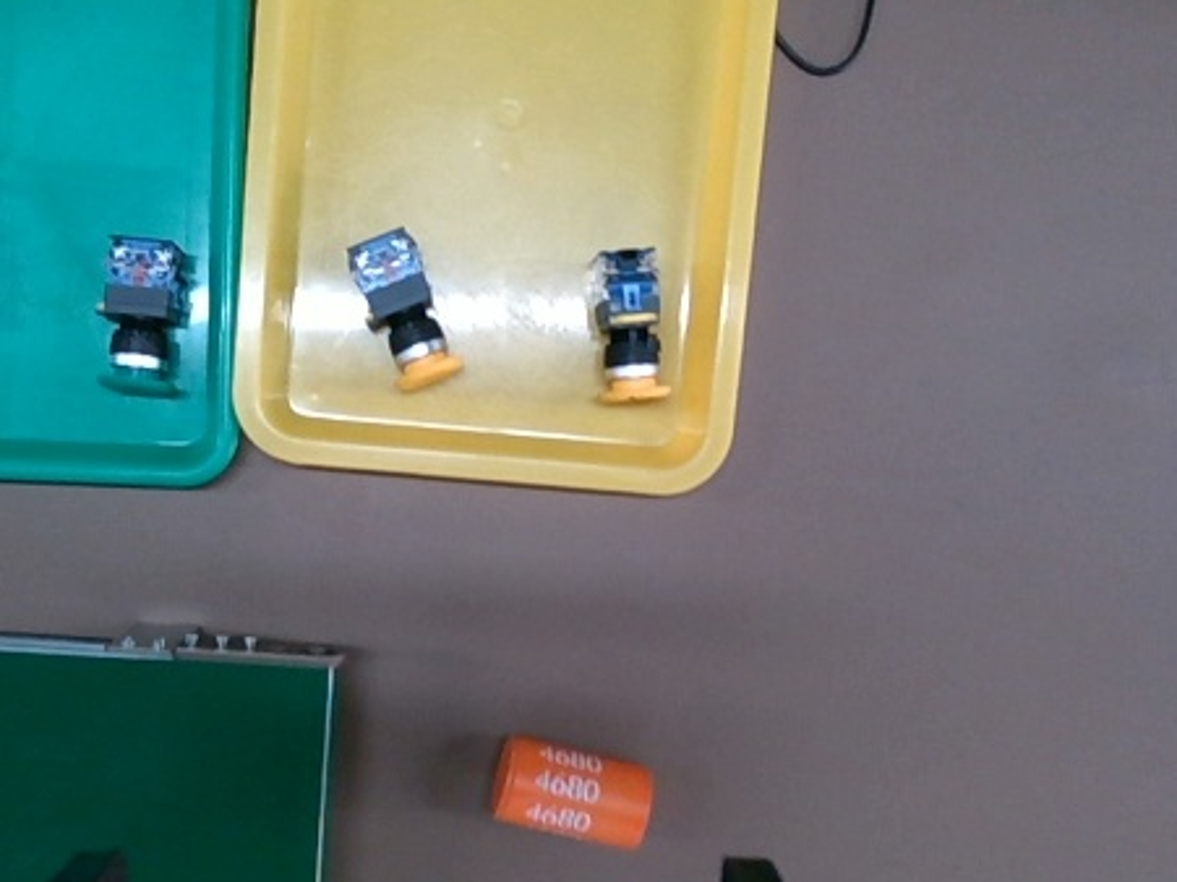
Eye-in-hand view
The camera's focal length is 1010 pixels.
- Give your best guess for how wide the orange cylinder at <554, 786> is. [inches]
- about 1.7 inches
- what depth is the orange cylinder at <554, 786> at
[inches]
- about 21.2 inches
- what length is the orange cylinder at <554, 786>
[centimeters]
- about 8.4 centimeters
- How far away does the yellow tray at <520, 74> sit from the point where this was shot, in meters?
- about 0.542 meters
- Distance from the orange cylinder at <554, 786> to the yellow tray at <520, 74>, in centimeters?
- about 38.3 centimeters
